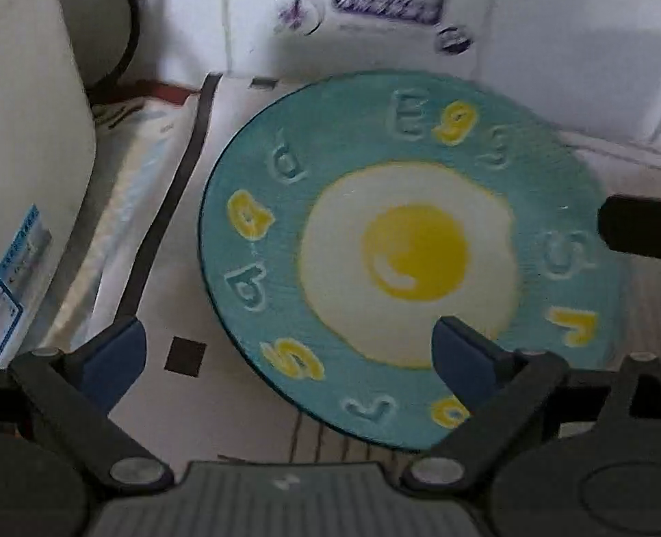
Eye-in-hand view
Input: is point (191, 338) nearer to camera compared to point (126, 170)
True or false?
Output: True.
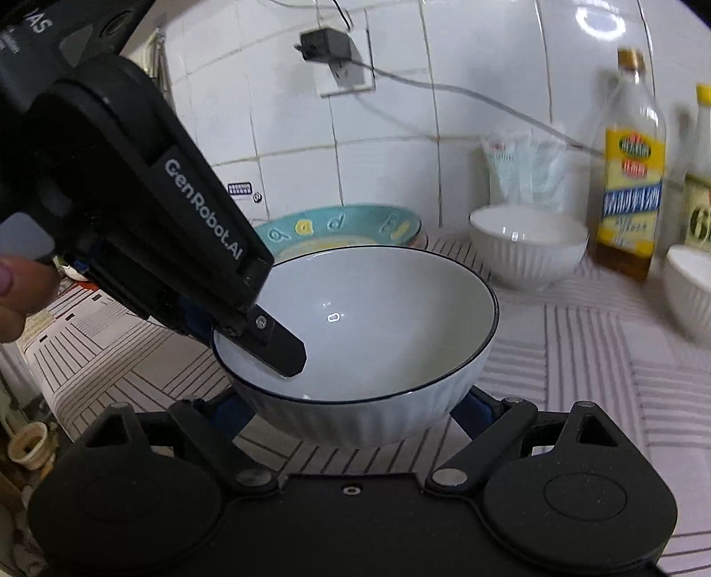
Input: is point (191, 448) nearer to camera compared to point (501, 61)
True or false?
Output: True.
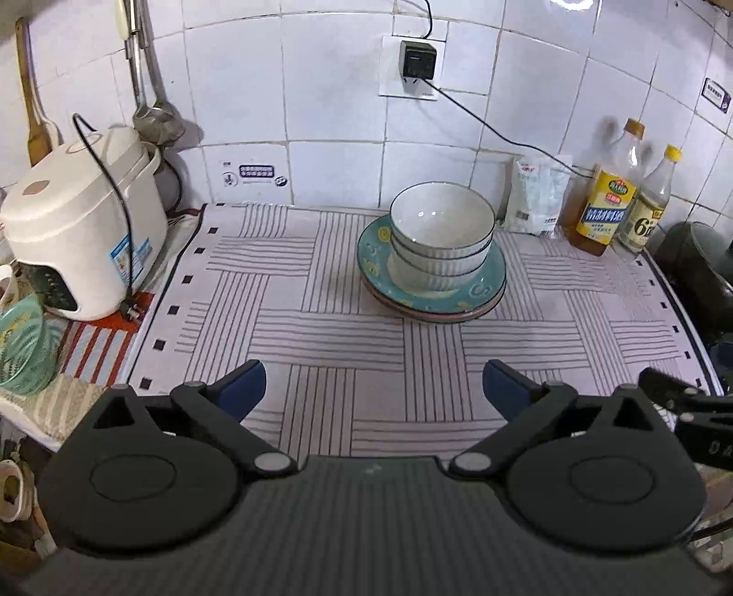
Input: is point (360, 465) nearer to camera compared to point (126, 200)
True or false?
Output: True.
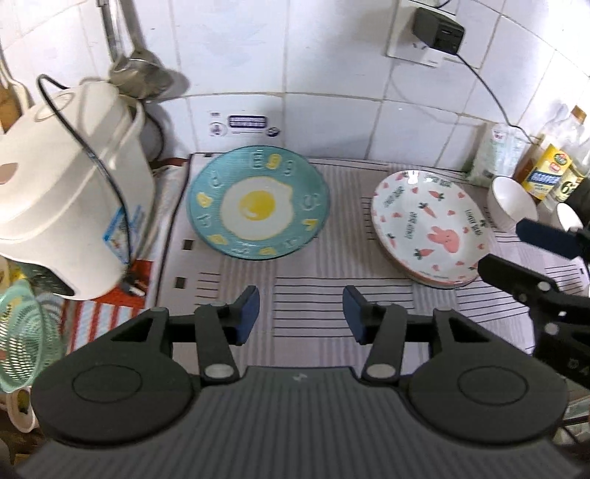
Input: is point (144, 217) nearer to camera compared to point (117, 252)
True or false?
Output: False.
